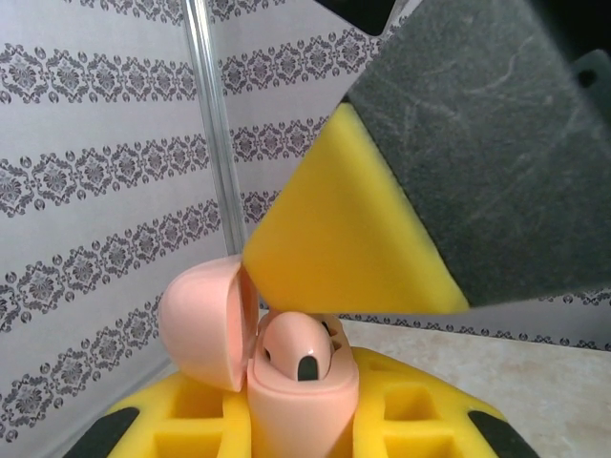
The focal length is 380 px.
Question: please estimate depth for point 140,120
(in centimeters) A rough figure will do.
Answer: Maybe 63 centimeters.

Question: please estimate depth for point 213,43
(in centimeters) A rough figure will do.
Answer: Maybe 73 centimeters.

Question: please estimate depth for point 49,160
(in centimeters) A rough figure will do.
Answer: Maybe 50 centimeters.

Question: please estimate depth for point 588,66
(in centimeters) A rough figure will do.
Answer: Maybe 5 centimeters.

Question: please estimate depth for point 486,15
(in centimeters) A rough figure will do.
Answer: Maybe 5 centimeters.

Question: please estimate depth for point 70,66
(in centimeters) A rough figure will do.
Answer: Maybe 53 centimeters.

